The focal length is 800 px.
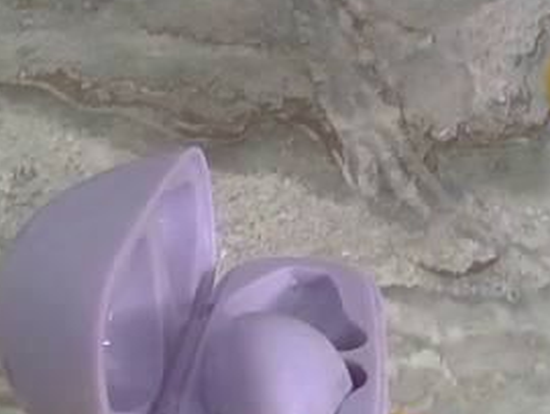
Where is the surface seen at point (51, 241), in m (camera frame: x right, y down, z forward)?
(-0.020, 0.003, 0.071)

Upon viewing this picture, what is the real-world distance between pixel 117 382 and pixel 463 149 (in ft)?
1.012

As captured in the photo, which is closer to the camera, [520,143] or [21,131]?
[21,131]

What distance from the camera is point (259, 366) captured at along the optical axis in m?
0.069

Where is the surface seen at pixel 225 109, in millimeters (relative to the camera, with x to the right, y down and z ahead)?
(-20, -39, 313)

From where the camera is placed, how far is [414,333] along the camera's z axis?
0.951 feet

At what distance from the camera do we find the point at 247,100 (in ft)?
1.052

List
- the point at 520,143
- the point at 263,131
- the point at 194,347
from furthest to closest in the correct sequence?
the point at 520,143 → the point at 263,131 → the point at 194,347

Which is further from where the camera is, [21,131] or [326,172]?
[326,172]

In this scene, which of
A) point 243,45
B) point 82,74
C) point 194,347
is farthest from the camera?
point 243,45

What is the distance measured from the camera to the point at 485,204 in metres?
0.344

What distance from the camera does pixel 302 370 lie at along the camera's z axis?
0.070 metres

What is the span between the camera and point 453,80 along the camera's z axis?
1.265 feet

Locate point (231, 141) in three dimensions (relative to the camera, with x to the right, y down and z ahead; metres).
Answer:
(-0.017, -0.025, 0.305)

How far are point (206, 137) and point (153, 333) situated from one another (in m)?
0.227

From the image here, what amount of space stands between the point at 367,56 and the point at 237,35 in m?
0.066

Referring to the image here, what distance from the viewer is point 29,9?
30.0cm

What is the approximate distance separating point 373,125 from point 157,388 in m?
0.277

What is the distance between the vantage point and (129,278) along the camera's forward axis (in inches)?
2.92

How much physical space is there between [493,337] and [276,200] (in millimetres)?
97

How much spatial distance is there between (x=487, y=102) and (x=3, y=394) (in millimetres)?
263

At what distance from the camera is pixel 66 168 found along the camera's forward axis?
0.878 ft
